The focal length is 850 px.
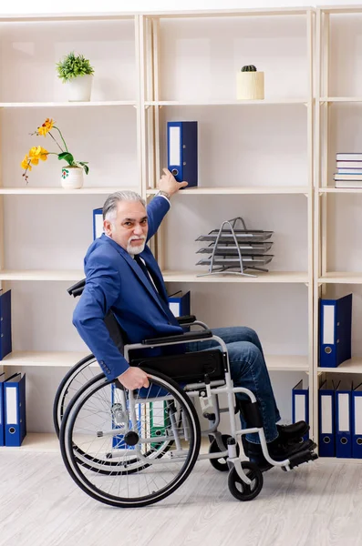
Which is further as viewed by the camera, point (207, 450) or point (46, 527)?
point (207, 450)

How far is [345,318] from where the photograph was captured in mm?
3846

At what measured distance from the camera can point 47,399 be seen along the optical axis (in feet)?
14.0

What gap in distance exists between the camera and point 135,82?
3975 millimetres

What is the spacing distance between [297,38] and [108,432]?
1940mm

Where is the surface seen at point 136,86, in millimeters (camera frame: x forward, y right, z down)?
(3762, -197, -823)

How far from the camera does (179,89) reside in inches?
156

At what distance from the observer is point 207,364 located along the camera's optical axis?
10.6ft

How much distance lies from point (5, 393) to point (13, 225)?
826 millimetres

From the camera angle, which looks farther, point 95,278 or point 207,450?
point 207,450

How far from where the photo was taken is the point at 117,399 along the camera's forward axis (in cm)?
402

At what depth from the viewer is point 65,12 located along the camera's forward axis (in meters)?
3.99

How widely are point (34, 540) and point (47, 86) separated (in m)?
2.11

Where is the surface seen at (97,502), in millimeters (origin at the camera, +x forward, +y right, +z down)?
(3346, -329, 904)

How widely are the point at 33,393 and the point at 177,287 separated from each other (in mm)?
924

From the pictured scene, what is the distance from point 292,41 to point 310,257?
99 centimetres

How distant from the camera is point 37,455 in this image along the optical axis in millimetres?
3930

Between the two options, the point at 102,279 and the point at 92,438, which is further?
the point at 92,438

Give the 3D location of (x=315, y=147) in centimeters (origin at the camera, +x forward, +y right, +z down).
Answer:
(372, 59, -55)

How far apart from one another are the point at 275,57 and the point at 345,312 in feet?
3.93

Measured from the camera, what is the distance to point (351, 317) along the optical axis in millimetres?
3957
